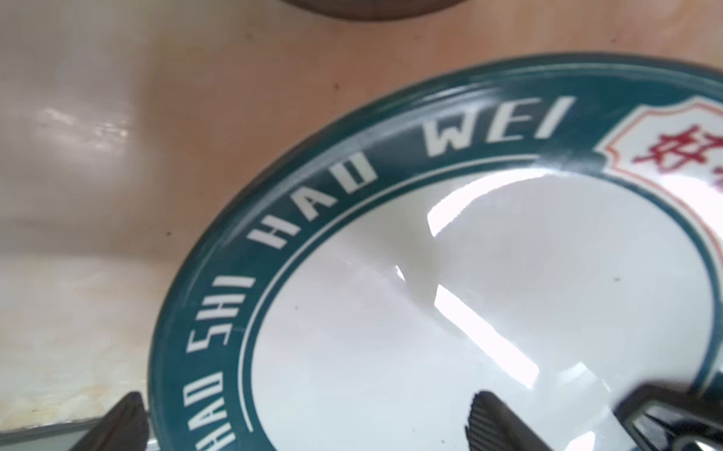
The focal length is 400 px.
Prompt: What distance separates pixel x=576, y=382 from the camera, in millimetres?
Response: 139

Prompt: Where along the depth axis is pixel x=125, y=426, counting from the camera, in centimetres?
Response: 8.1

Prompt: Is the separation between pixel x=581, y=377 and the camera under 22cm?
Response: Yes

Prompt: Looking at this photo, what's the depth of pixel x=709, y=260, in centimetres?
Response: 11.2

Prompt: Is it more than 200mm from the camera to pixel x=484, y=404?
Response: No

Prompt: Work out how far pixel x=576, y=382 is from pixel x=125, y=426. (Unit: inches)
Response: 5.1

